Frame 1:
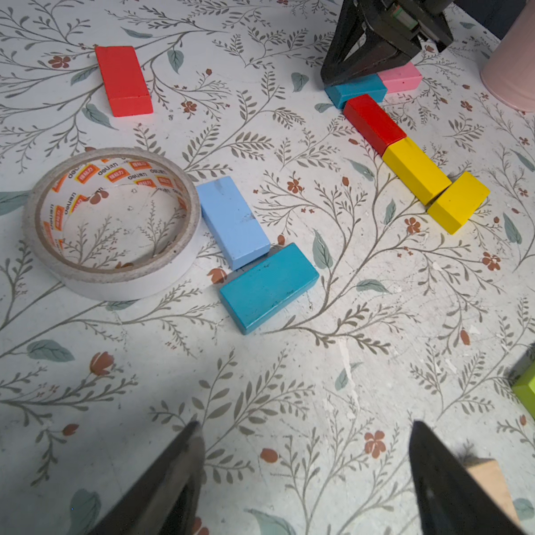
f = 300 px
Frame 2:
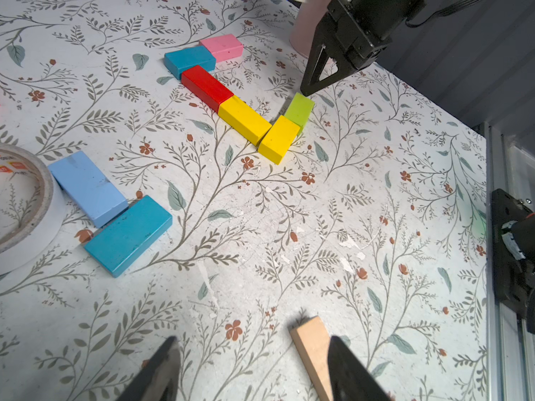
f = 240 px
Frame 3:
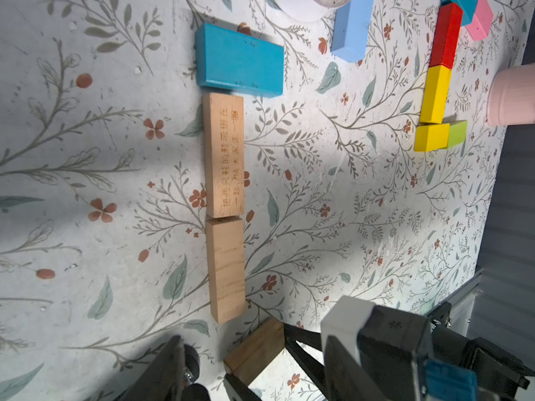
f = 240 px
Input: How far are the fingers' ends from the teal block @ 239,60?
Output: 14.9 centimetres
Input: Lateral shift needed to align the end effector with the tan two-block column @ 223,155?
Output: left 1.9 centimetres
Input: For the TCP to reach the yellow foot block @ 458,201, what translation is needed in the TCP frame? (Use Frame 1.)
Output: right 13.5 centimetres, up 1.6 centimetres and forward 19.8 centimetres
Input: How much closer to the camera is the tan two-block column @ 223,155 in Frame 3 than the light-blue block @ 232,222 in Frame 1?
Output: 4.6 centimetres
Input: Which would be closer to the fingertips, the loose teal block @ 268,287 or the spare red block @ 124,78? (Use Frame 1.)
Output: the loose teal block
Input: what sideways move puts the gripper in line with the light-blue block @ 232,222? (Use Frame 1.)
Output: left 4.9 centimetres
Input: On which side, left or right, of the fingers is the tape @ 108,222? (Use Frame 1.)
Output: left
